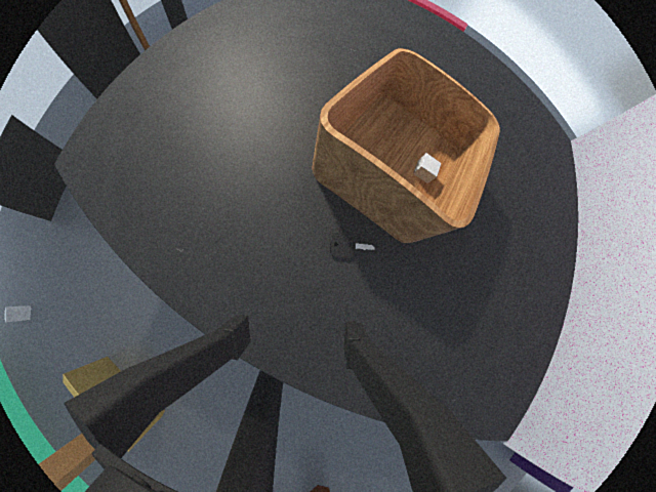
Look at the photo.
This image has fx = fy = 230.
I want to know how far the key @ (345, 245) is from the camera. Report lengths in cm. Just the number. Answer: 22.3
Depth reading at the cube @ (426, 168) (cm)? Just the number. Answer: 22.4
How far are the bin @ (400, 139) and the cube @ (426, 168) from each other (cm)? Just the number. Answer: 5.6
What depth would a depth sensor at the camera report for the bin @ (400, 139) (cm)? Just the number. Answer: 24.9
